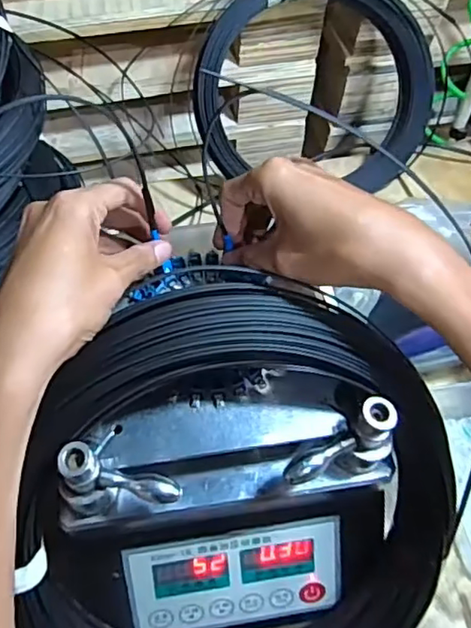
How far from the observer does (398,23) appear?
68.8 centimetres

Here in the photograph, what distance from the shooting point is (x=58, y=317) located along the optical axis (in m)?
0.298

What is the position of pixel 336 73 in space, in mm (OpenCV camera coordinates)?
(154, -376, 848)

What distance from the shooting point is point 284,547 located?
0.451m

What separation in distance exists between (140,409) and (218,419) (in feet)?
0.164

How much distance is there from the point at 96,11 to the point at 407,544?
2.208 ft

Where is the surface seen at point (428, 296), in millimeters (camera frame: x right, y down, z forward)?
(98, -13, 307)

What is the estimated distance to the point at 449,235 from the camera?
2.039ft

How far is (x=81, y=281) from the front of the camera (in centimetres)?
30.9

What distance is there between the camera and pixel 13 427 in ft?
0.930

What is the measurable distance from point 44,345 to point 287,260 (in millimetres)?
146

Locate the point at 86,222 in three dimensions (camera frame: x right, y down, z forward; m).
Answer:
(-0.086, -0.054, 0.315)

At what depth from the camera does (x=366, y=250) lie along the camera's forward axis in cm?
31.2

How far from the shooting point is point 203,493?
392 millimetres

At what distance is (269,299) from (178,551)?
199mm

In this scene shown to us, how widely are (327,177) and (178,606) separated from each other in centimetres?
32.6

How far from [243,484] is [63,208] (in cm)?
21.0

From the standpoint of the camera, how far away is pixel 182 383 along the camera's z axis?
0.381m
